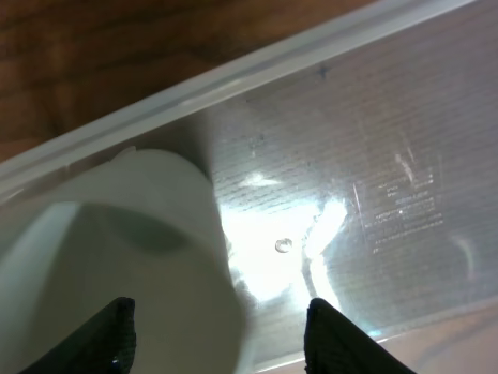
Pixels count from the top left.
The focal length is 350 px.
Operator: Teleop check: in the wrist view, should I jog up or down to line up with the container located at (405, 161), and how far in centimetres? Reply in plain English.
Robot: In the gripper's frame, the container located at (405, 161) sits relative to its pointing line, up or down, at 1.5 centimetres up.
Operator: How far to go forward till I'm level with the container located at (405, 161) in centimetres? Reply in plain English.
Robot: Counting only the direction the gripper points, the container located at (405, 161) is ahead of the jaw tips by 8.1 centimetres.
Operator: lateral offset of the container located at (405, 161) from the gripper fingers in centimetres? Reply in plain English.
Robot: The TCP must translate sideways to align with the container located at (405, 161), by 8.7 centimetres right.
